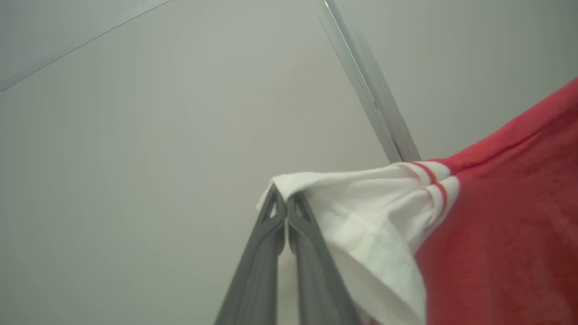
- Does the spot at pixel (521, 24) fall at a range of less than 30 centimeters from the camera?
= No
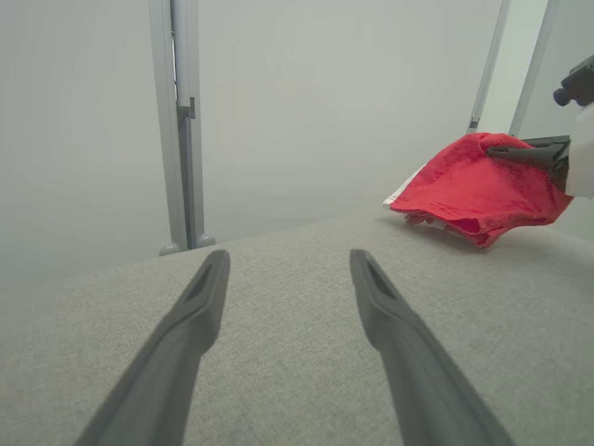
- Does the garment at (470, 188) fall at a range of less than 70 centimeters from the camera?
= Yes
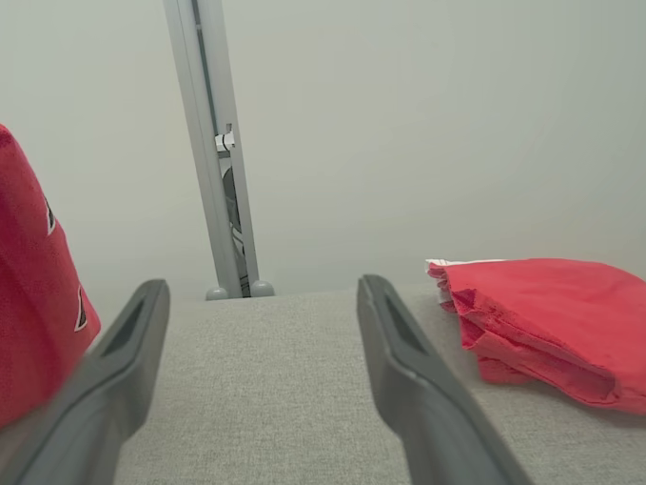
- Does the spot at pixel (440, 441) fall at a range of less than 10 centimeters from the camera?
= Yes
